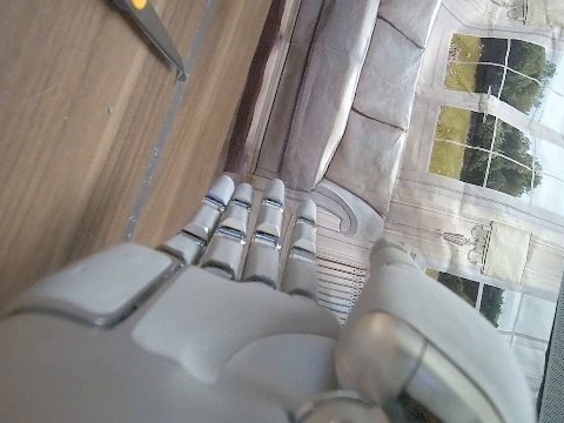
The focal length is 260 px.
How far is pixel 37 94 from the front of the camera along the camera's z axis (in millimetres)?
135

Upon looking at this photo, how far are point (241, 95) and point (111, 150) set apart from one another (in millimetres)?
409

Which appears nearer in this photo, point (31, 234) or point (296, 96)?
point (31, 234)

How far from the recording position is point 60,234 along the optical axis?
176 mm

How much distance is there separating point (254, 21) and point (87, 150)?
17.14 inches

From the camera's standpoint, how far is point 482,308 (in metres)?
0.55

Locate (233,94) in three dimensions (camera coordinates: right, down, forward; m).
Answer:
(-0.090, -0.203, 0.503)

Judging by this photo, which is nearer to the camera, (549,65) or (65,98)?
(65,98)

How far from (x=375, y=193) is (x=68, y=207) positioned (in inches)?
21.47

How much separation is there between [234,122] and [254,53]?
14.8cm

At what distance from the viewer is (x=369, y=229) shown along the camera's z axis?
58.5cm

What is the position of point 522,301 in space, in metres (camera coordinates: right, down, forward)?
(0.554, 0.192, 0.570)

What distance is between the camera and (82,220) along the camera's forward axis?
19.4 centimetres

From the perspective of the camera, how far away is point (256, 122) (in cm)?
55.6

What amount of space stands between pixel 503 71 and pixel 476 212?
0.32 metres

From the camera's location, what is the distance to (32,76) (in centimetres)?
13.0

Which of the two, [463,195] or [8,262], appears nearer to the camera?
[8,262]

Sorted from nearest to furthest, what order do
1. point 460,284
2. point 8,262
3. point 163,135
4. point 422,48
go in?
point 8,262, point 163,135, point 460,284, point 422,48

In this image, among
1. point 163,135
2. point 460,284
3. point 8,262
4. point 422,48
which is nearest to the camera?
point 8,262

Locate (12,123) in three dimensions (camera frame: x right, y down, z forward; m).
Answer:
(-0.124, -0.037, 0.127)

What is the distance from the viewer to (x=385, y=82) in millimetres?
599

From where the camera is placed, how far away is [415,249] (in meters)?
0.56

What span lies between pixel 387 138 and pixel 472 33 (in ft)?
1.10
